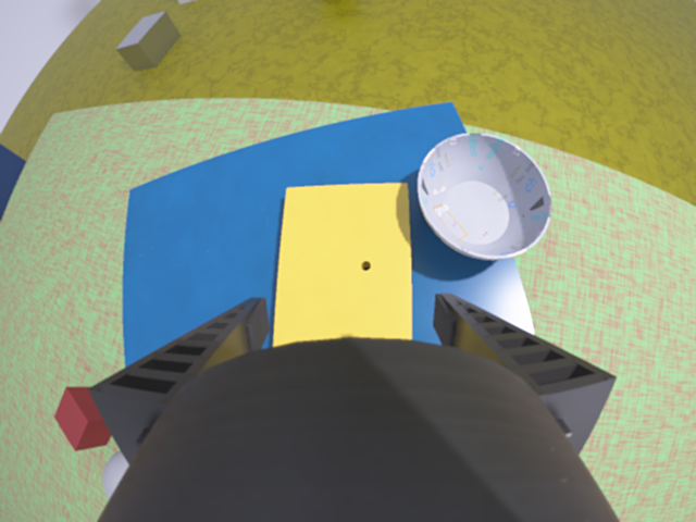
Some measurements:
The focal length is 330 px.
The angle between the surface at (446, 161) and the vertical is 29 degrees.
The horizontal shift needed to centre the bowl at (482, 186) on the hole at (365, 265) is 10 cm.
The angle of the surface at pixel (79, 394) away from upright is 0 degrees.
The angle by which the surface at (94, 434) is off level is 90 degrees.
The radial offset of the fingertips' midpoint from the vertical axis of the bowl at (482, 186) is 12 cm.
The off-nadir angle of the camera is 18 degrees.
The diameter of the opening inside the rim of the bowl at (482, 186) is 9 cm.
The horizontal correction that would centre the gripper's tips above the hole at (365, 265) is 4 cm.
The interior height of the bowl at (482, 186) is 4 cm.
